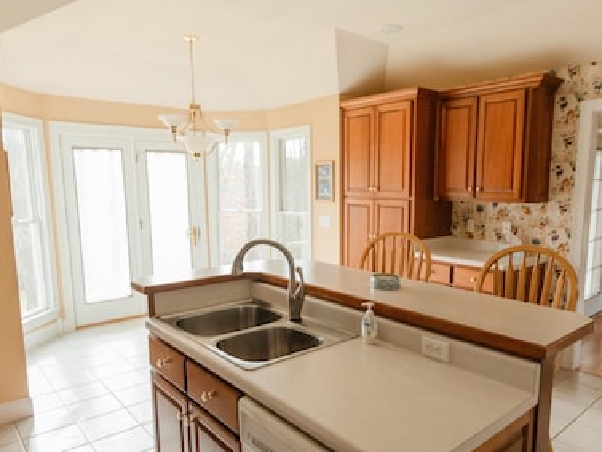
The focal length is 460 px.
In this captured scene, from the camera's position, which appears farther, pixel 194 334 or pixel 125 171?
pixel 125 171

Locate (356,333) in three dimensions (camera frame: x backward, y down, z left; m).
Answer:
(-1.78, 0.42, -0.22)

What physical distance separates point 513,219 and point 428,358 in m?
2.80

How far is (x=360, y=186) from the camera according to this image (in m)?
4.41

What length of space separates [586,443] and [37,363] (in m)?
4.06

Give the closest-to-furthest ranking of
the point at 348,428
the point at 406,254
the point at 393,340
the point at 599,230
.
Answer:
the point at 348,428 < the point at 393,340 < the point at 406,254 < the point at 599,230

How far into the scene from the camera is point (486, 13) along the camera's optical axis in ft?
10.5

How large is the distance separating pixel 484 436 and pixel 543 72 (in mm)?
3092

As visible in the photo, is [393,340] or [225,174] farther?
[225,174]

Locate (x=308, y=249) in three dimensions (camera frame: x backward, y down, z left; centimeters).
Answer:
(-519, 28, -10)

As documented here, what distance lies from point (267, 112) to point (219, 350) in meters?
4.25

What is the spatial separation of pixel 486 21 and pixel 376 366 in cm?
286

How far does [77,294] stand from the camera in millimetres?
4750

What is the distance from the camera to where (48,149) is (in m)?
4.46

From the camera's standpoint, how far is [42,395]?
3.31 metres

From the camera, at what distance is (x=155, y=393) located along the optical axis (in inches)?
81.7

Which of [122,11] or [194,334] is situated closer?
[194,334]

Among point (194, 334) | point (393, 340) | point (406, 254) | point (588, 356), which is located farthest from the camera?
point (588, 356)

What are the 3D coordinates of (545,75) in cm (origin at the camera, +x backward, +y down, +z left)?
(-332, -109, -179)

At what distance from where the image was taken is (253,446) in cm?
135

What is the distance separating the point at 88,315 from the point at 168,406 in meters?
3.31

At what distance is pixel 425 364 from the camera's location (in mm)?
1461

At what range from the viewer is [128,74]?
176 inches
